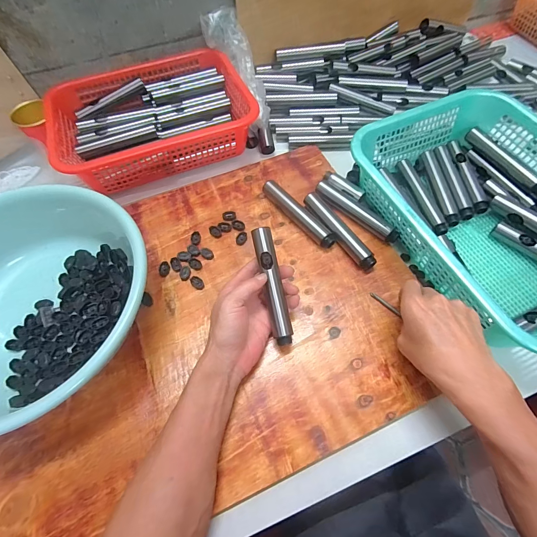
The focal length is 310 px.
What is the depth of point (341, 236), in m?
0.471
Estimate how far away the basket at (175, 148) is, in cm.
57.0
